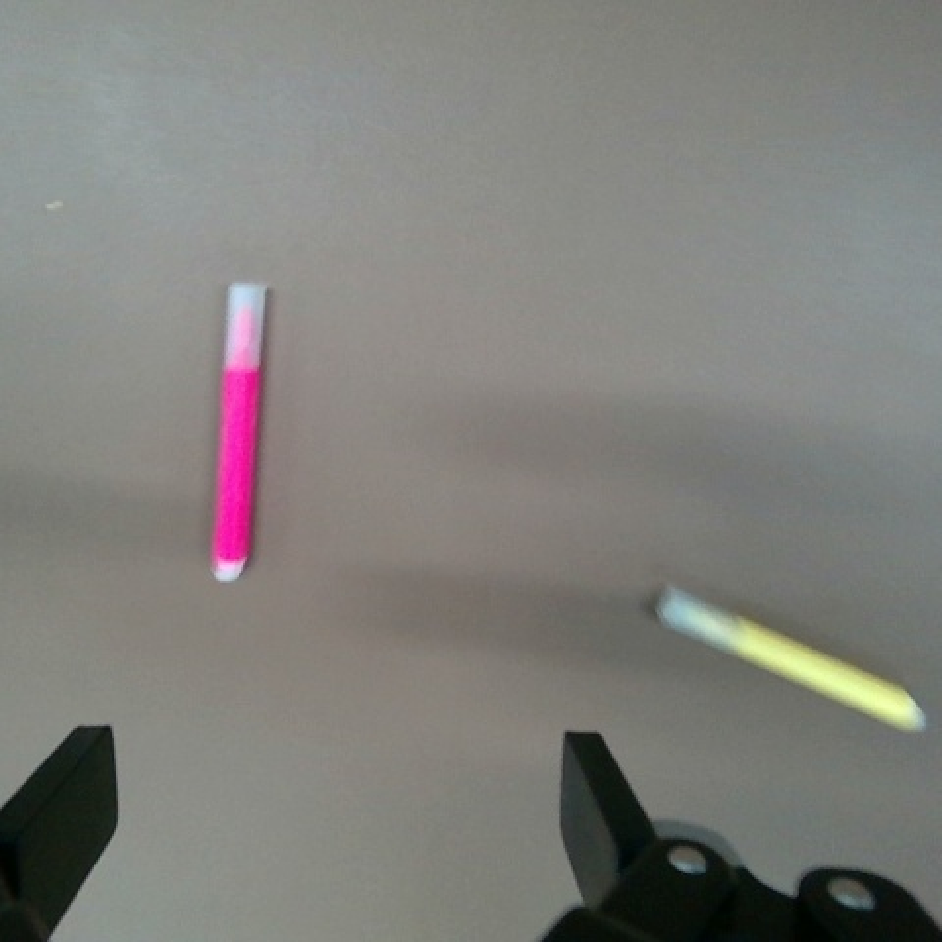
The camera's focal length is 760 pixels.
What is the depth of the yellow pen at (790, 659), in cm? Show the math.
Actual size ≈ 15.4 cm
Opposite edges: (647, 596), (926, 719)
Size in the image = sqrt((926 - 647)^2 + (719 - 596)^2) = 305 px
Depth = focal length * actual size / size in the image = 760 * 15.4 / 305 = 38.4 cm
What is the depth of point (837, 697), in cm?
36.8
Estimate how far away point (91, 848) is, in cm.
13.8
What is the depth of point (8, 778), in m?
0.40
